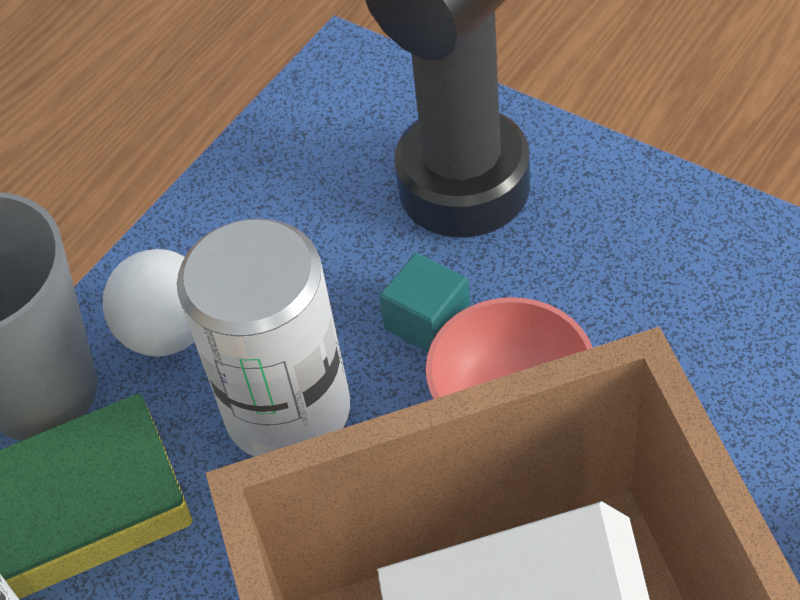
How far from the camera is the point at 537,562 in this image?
19.62 inches

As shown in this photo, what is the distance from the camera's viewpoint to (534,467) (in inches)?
24.59

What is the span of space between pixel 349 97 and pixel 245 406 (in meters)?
0.264

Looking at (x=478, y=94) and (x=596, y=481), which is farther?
(x=478, y=94)

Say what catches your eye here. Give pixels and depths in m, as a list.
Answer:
- can (265, 333): 0.608 m
- cube (422, 300): 0.714 m

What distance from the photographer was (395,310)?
0.721 metres

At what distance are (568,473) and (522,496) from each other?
2.4cm

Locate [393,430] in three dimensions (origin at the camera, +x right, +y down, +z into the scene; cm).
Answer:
(-0.3, 5.4, 57.0)

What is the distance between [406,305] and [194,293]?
0.135 m

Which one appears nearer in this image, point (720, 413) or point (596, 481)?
point (596, 481)

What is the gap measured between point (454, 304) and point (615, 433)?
0.436 ft

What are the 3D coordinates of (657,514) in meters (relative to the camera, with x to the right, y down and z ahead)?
(0.119, 0.099, 0.638)

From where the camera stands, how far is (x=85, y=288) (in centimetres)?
78.1

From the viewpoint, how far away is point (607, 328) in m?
0.735

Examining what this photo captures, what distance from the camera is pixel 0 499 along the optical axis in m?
0.673

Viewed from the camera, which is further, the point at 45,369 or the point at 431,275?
the point at 431,275

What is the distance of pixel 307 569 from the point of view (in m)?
0.632

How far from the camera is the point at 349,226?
791mm
